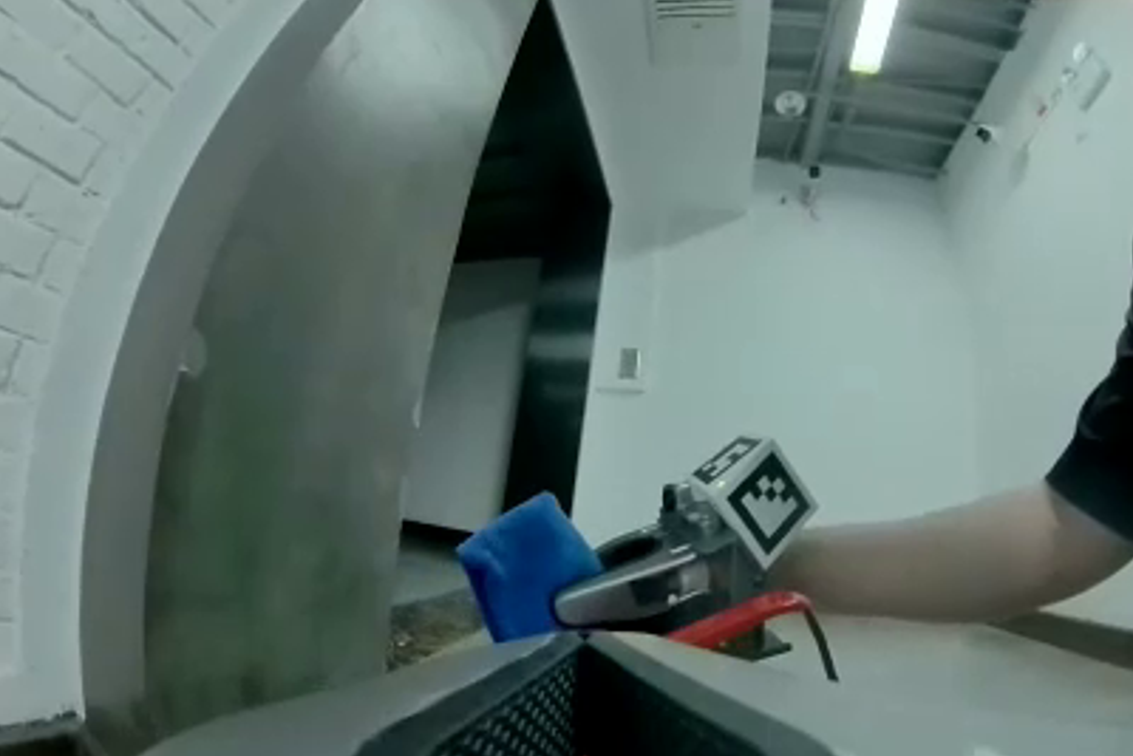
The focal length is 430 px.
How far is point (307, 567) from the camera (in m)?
0.449
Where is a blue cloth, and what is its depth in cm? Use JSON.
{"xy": [528, 553], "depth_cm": 27.8}
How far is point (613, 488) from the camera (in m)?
2.593
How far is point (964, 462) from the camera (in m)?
2.121
